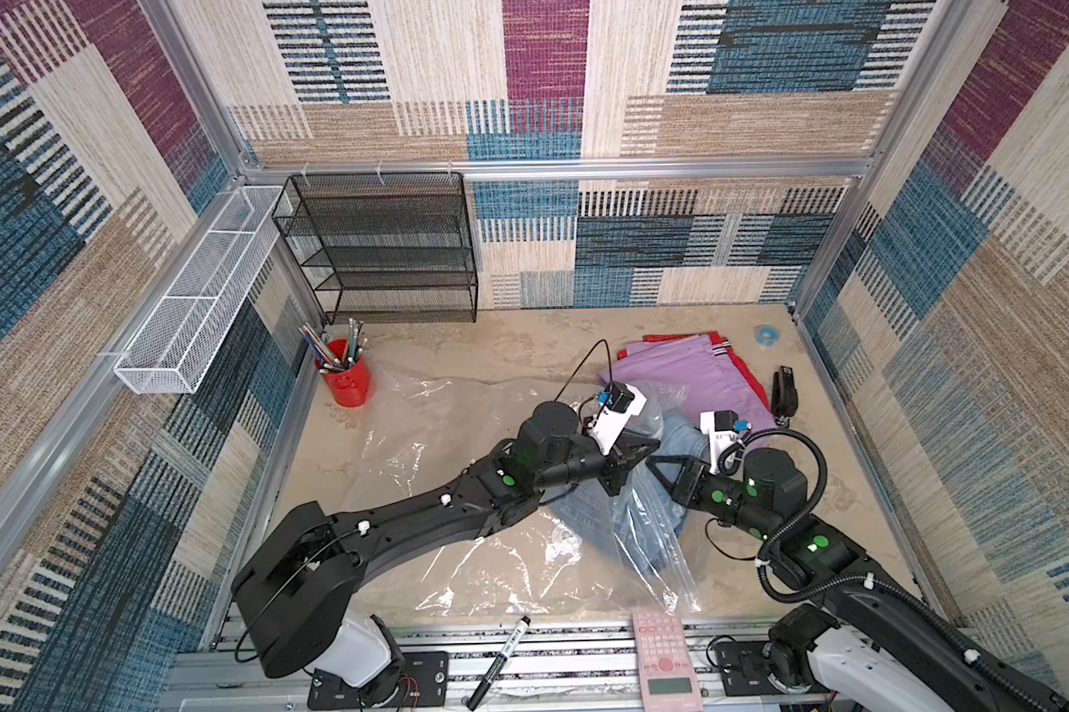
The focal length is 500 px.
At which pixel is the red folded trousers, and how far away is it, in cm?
(717, 341), 110.5 cm
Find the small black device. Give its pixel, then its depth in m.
(783, 405), 1.001 m
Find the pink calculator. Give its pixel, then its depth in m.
(669, 678), 0.741 m
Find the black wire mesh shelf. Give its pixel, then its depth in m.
(380, 246), 1.118 m
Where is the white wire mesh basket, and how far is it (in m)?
(178, 342), 0.725 m
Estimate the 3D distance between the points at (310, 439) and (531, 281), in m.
0.593
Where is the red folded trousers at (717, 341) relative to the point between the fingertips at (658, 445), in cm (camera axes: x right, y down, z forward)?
21.8, -16.6, 37.6
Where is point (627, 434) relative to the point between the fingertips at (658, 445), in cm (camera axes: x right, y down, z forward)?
-5.1, -2.1, -3.1
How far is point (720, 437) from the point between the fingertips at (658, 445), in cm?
8.7
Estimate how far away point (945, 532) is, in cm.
83.9
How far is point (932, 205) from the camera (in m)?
0.840
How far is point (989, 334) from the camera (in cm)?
73.8
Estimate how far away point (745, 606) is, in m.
0.819
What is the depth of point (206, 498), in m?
0.849
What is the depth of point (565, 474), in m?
0.648
